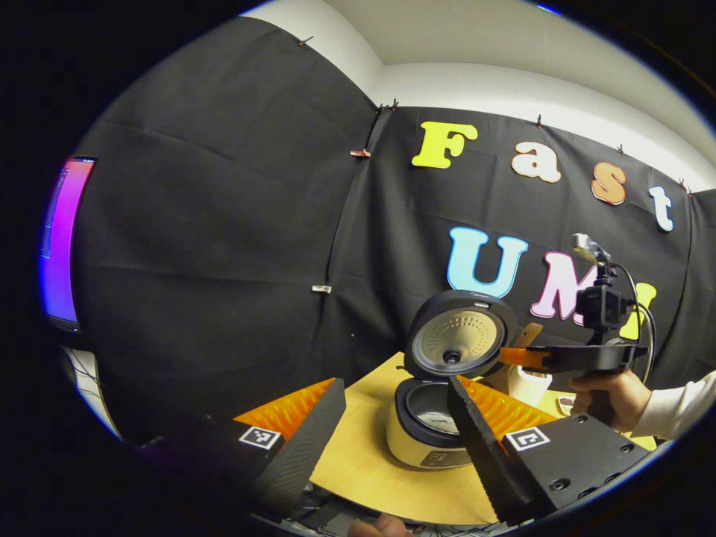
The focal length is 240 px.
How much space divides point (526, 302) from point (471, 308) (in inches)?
23.04

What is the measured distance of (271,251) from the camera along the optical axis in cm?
82.7

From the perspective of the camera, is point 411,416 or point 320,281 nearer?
point 411,416

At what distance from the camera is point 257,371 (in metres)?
0.82

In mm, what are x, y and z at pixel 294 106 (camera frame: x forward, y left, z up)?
(691, 279, 694)

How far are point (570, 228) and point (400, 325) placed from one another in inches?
35.31

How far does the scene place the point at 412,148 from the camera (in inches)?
40.65

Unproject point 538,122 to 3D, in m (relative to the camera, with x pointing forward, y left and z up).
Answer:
(0.708, -0.841, 0.851)

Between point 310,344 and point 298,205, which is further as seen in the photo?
point 310,344

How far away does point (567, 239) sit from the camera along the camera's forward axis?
0.69 metres

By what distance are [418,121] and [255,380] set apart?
1.59 metres

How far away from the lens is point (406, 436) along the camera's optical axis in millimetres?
303

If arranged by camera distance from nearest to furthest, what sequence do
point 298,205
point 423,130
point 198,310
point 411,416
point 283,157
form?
point 411,416 < point 198,310 < point 283,157 < point 298,205 < point 423,130

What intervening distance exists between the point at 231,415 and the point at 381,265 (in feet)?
3.30

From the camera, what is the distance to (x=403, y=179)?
3.448 ft

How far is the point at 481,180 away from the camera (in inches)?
34.56

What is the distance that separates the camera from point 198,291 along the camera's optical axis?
0.61 metres

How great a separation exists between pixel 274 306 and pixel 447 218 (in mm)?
818

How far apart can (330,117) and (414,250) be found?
2.590 feet

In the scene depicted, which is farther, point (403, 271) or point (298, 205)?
point (403, 271)

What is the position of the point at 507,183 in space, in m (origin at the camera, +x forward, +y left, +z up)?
(0.821, -0.626, 0.431)

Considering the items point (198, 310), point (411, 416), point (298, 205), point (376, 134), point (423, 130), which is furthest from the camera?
point (376, 134)

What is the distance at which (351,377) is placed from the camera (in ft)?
3.65
